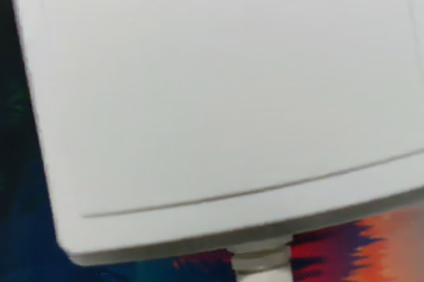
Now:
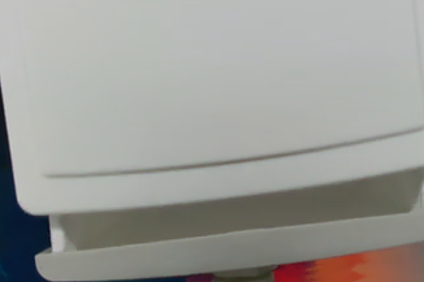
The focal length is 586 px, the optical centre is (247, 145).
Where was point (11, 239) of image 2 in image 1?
out of view
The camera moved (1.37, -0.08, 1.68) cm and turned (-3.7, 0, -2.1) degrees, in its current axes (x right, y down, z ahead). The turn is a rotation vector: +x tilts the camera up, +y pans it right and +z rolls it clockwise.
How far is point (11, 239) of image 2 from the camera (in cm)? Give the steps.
Same point in image 1: out of view, so can't triangulate
Estimated depth ~ 42.6 cm
